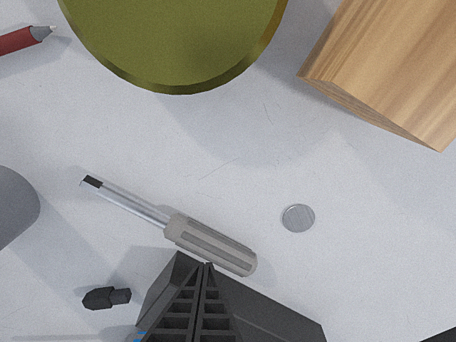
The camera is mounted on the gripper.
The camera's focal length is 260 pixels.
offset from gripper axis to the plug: Left 72 mm, down 60 mm
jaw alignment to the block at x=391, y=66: Right 63 mm, up 85 mm
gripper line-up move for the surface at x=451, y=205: Right 148 mm, up 5 mm
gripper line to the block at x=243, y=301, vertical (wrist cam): Down 57 mm
